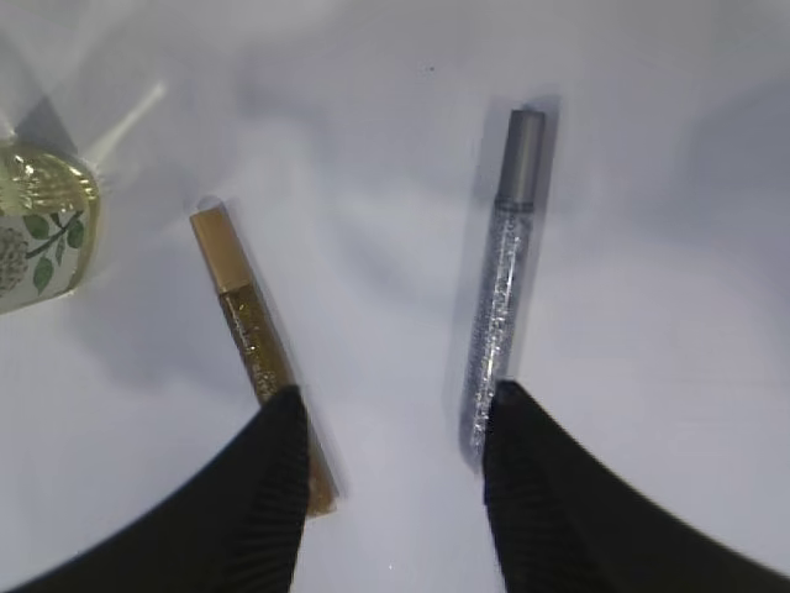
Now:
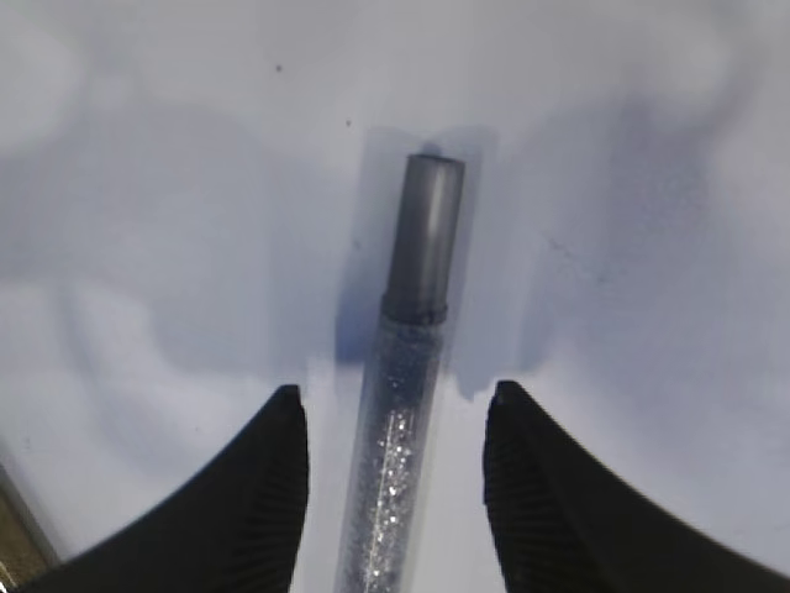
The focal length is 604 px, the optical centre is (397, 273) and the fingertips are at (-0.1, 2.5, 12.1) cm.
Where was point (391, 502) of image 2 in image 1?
[503, 283]
